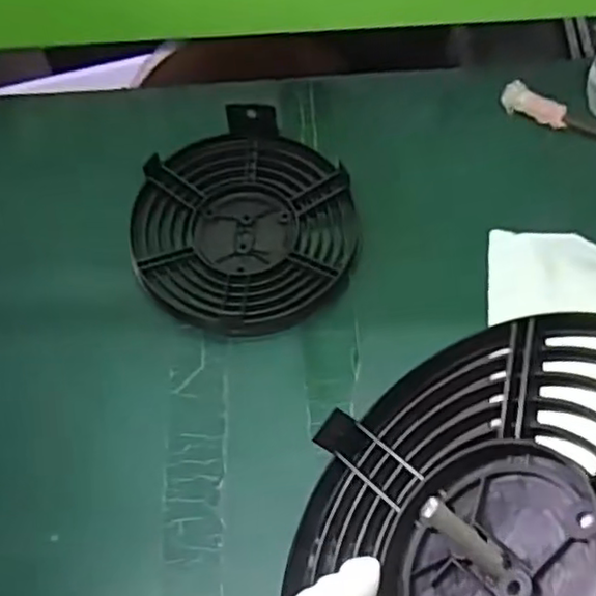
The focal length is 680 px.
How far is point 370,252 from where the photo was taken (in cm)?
57.7

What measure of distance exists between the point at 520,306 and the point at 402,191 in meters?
0.145

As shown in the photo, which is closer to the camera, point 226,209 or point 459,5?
point 226,209

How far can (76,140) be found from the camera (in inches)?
26.26

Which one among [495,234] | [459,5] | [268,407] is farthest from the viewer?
[459,5]

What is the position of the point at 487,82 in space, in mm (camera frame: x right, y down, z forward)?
(171, -184, 656)

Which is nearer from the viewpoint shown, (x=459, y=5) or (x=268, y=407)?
(x=268, y=407)

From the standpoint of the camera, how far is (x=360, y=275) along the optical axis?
1.864ft

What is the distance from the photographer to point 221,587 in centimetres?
44.3

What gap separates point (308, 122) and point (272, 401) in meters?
0.269

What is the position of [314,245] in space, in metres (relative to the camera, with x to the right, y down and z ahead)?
(0.014, -0.038, 0.578)

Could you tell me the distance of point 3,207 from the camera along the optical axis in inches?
24.86

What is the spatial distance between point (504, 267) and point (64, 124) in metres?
0.415

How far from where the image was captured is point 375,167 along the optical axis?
617 mm

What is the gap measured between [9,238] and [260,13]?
0.399 meters

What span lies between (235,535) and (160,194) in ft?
0.956

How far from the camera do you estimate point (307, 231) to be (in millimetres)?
582

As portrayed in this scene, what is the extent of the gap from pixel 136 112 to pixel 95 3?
0.166 meters

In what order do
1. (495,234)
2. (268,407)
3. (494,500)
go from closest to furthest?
(494,500) → (268,407) → (495,234)

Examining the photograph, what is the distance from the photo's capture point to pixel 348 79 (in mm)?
677

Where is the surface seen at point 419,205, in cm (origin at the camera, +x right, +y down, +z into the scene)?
(10.2, -7.1, 59.5)

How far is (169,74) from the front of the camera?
903 mm
